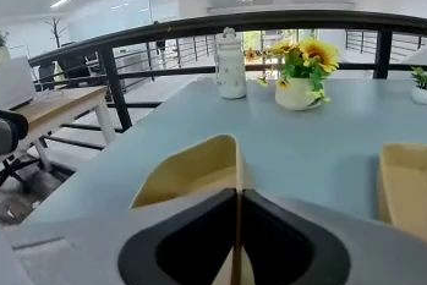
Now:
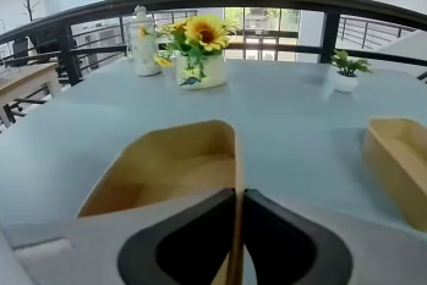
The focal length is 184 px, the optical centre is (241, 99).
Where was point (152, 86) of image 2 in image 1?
[252, 109]
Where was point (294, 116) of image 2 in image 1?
[406, 128]
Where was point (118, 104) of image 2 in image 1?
[232, 129]
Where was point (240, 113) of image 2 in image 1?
[365, 129]
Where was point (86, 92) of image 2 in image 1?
[175, 117]
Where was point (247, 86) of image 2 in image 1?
[345, 104]
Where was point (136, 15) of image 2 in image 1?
[225, 37]
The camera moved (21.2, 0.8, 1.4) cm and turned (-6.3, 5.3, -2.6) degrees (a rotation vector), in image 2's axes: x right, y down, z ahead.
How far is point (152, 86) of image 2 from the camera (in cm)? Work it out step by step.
In image 1: (252, 109)
Lens distortion: too large to triangulate
Estimated depth ≈ 44.3 cm
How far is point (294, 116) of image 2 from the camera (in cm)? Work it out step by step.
In image 1: (406, 128)
Lens distortion: too large to triangulate
Estimated depth ≈ 32.5 cm
